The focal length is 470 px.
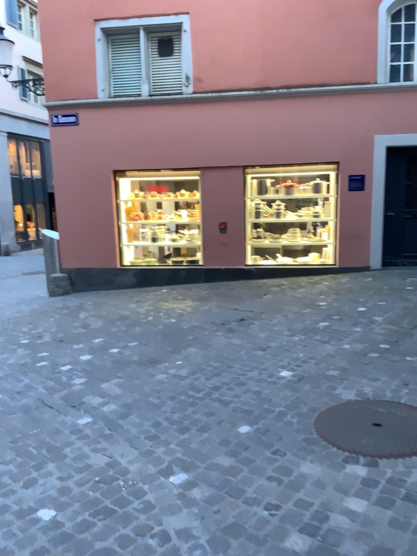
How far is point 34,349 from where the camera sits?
4.93 meters

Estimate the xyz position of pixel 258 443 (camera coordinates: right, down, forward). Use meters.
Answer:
(0.28, 0.96, 2.60)

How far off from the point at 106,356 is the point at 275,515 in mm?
2843

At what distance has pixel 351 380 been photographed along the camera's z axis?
3.41m

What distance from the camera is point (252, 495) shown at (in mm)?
2135

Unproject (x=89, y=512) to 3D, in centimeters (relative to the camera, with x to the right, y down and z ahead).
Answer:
(-53, 107, 207)

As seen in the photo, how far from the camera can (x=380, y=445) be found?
98.0 inches

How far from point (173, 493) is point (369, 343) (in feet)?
8.54

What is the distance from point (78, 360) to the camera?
444 cm

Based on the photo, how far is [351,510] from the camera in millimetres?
1975

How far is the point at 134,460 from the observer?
251 centimetres

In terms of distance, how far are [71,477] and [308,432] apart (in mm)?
1317

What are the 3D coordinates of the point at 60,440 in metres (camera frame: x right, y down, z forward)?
(-0.88, 1.02, 2.80)

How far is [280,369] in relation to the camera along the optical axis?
12.3ft

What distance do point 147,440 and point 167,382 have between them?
3.14ft

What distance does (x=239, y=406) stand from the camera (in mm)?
3105

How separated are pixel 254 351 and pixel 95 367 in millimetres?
1442
